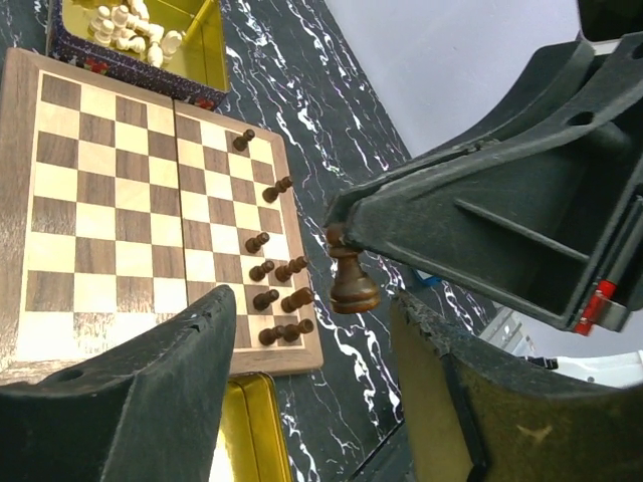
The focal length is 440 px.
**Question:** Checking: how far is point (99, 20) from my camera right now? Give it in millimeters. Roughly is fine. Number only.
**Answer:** 443

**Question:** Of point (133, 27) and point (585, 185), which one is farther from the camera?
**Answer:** point (133, 27)

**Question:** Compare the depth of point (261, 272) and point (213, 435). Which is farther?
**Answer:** point (261, 272)

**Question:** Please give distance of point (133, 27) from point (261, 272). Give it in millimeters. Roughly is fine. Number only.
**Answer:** 308

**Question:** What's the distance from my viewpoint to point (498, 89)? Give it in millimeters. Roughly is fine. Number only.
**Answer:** 712

